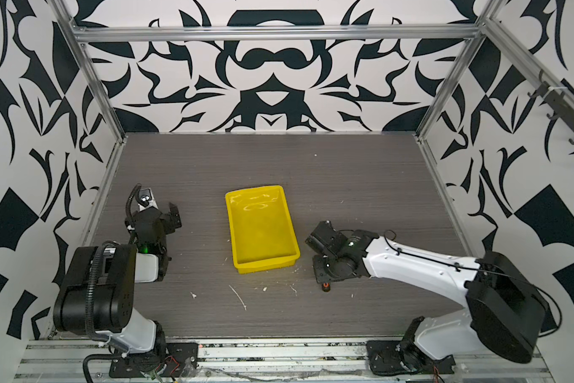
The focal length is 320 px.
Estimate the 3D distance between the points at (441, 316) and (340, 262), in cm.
21.6
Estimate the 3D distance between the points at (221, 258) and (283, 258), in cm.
19.0
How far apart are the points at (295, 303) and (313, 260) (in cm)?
16.0
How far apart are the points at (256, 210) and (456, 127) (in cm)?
72.8
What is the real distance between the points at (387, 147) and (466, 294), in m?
0.87
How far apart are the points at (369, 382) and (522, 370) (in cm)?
36.3
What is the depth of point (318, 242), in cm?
69.4
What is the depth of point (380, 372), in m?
0.73
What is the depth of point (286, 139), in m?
1.28
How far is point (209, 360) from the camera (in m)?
0.77
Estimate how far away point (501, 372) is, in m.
0.74
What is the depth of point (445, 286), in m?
0.48
